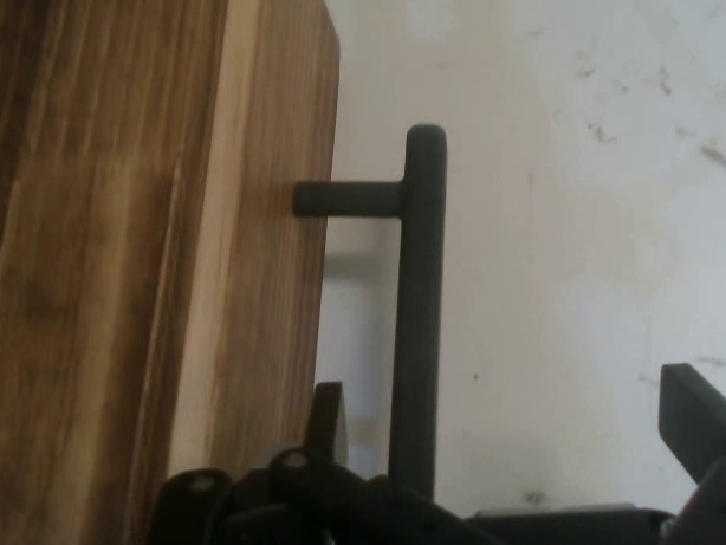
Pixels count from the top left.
Prompt: Give the pixel coordinates of a handle. (Use "can't see it" if it's out of view.)
Response: (416,311)

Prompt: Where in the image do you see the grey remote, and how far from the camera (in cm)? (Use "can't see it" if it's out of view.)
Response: can't see it

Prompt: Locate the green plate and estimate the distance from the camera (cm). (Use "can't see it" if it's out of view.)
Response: can't see it

